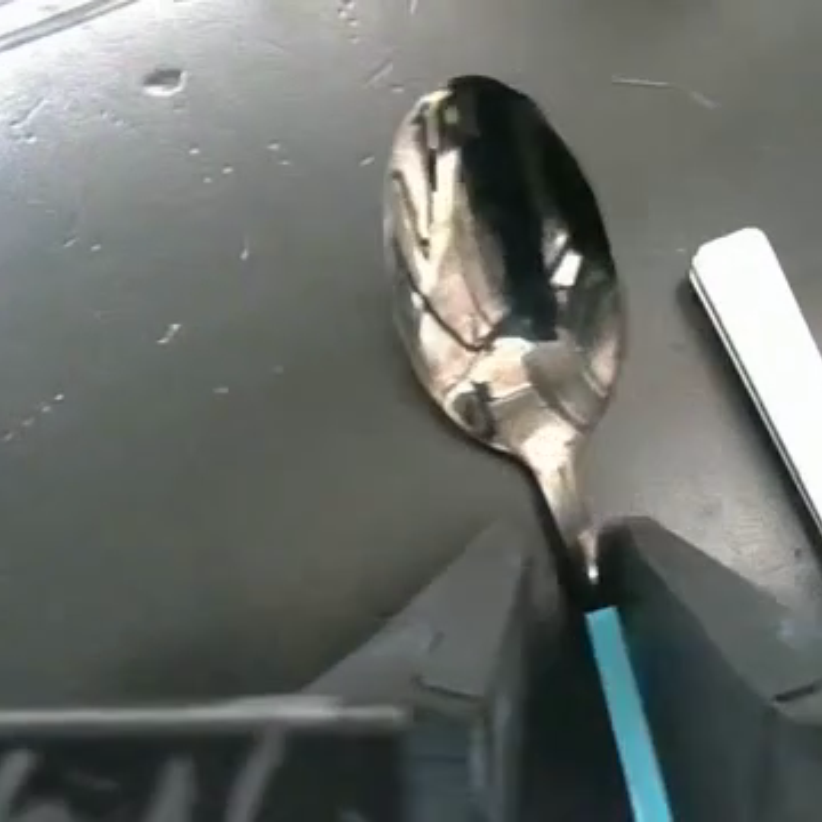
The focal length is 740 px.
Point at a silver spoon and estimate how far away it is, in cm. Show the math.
Pixel: (510, 307)
Edges: (409, 351), (621, 316)
Apparent size = sqrt((621 - 409)^2 + (351 - 316)^2) = 215 px
True size ≈ 3.0 cm
Depth = focal length * true size / apparent size = 740 * 3.0 / 215 = 10.3 cm
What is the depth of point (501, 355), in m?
0.101
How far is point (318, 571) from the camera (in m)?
0.102
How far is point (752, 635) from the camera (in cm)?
6.9
